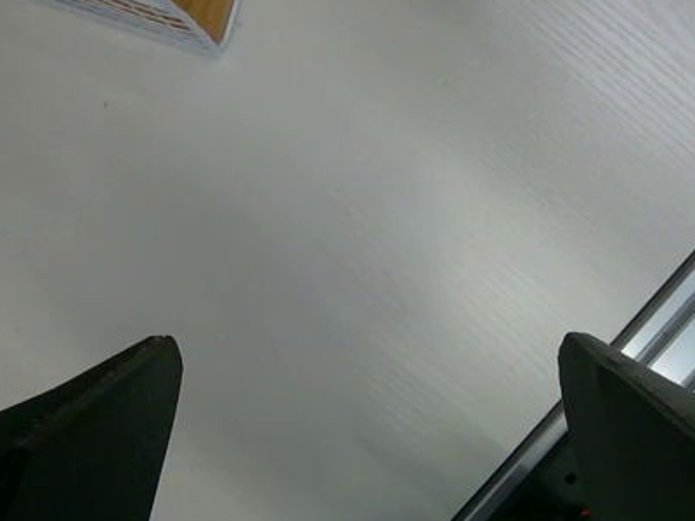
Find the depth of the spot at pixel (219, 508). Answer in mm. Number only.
393
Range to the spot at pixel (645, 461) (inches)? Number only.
3.9
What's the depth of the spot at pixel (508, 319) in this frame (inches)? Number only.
14.8
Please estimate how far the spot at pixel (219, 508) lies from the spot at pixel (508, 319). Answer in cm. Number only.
19.9
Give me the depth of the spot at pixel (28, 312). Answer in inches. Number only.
15.3
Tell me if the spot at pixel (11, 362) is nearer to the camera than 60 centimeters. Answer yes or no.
Yes
